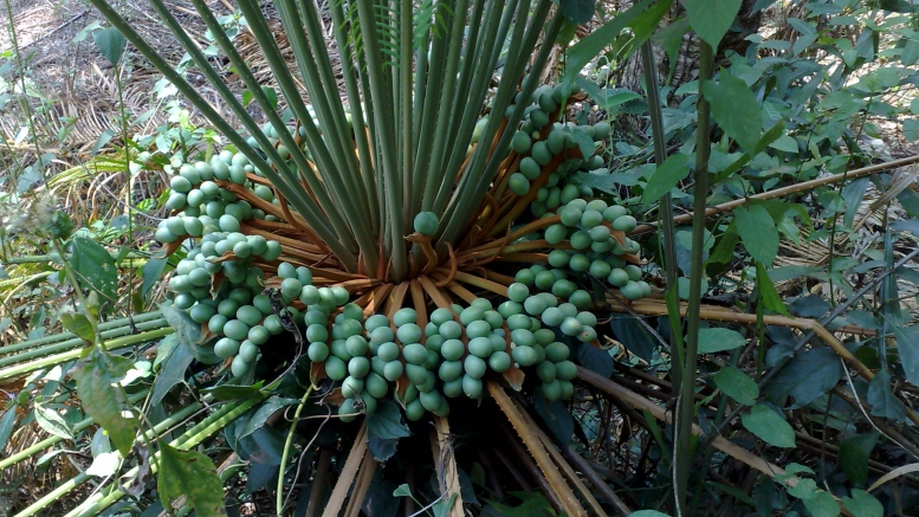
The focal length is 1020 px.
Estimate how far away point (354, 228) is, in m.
1.764
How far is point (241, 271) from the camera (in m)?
1.654
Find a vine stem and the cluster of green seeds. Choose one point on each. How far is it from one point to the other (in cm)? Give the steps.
Vine stem: at (280, 510), depth ≈ 145.4 cm
Cluster of green seeds: at (401, 336), depth ≈ 158.8 cm
Offset across the image ≈ 29.4 cm
Depth offset = 158.8 - 145.4 = 13.4 cm
Total distance = sqrt(offset across the image^2 + depth offset^2) = sqrt(29.4^2 + 13.4^2) = 32.3 cm
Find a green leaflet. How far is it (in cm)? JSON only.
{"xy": [198, 496], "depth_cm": 135.8}
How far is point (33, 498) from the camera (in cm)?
208.2
